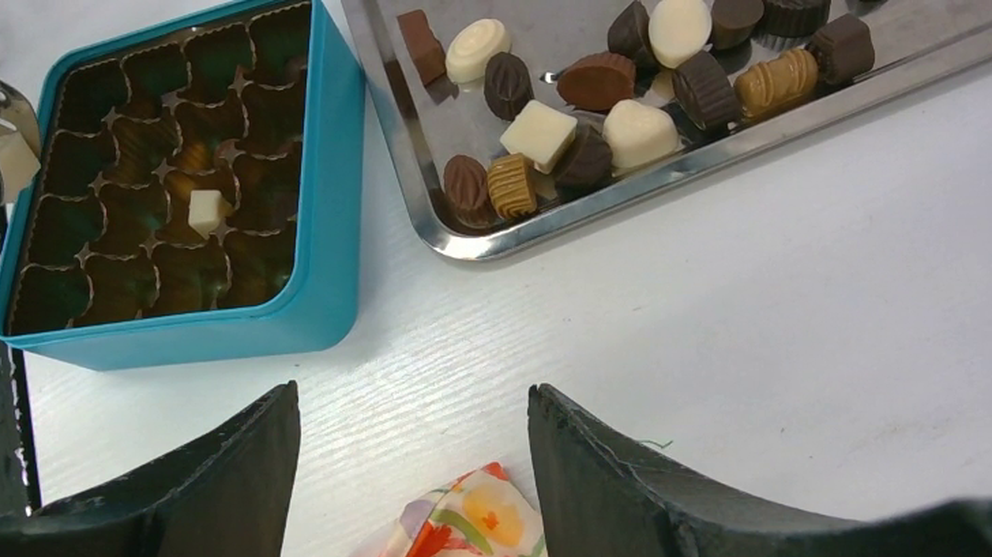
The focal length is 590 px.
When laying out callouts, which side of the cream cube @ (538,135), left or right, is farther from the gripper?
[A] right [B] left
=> A
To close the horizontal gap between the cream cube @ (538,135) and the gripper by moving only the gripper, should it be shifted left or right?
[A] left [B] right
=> B
